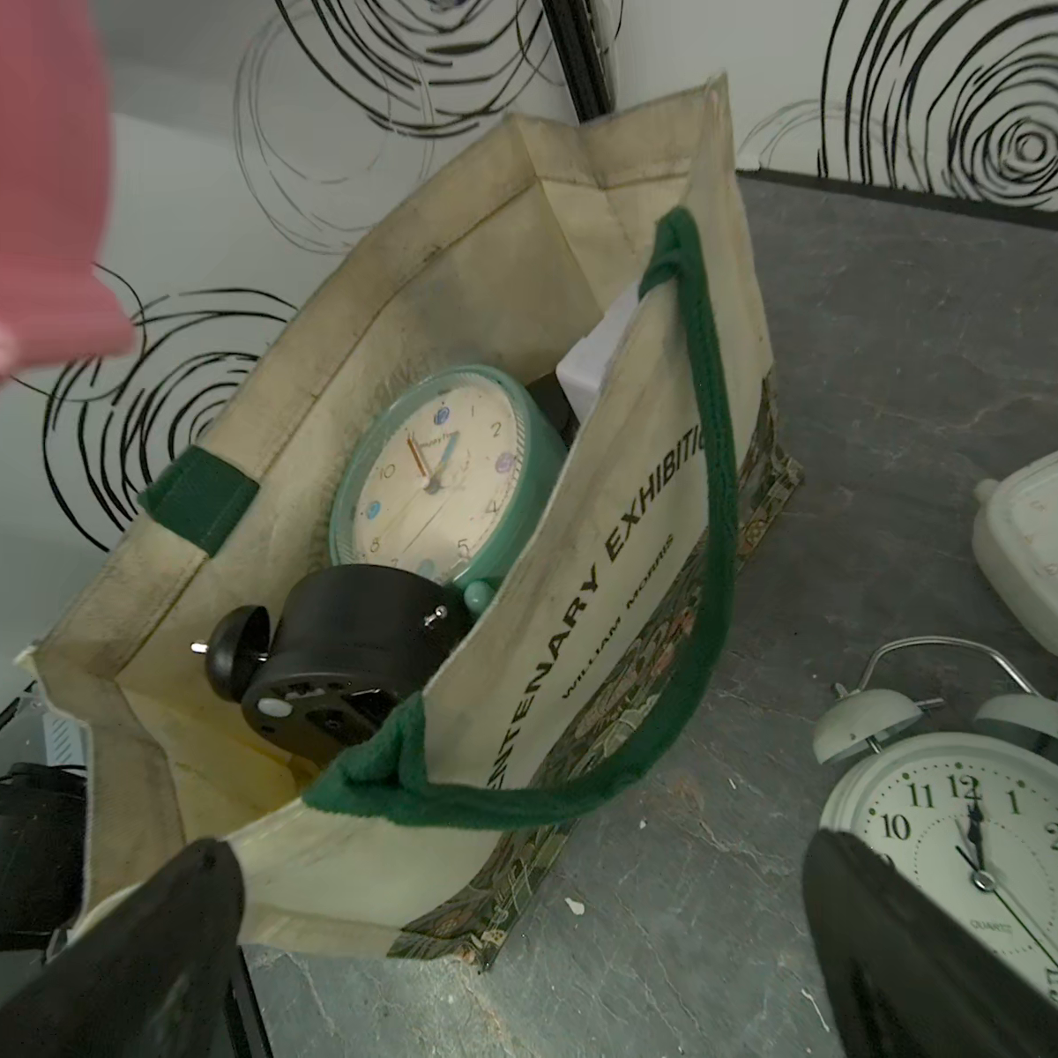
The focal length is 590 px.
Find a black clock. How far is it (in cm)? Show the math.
Position in the image: (353, 659)
Edges: (248, 724), (407, 572)
Size in pixels = √((407 - 248)² + (724 - 572)²) = 220 px
Physical size ≈ 8.4 cm
Distance from the camera = focal length × physical size / size in pixels = 590 × 8.4 / 220 = 22.5 cm
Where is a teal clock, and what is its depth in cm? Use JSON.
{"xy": [444, 467], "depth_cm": 28.8}
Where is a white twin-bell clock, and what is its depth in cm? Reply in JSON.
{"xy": [1002, 860], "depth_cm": 23.0}
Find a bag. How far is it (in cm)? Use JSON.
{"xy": [609, 513], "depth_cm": 20.1}
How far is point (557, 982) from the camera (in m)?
0.30
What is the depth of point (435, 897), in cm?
24.9
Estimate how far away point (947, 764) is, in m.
0.25
